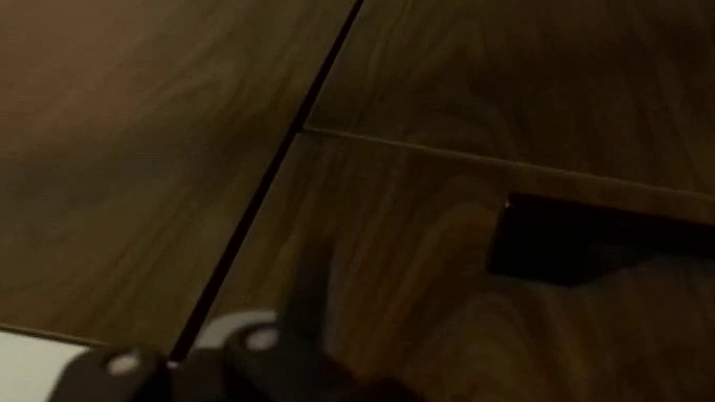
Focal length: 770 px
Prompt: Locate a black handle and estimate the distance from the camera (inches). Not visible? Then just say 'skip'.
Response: (542, 247), 11.6 inches

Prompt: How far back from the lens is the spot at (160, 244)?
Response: Approx. 11.8 inches.

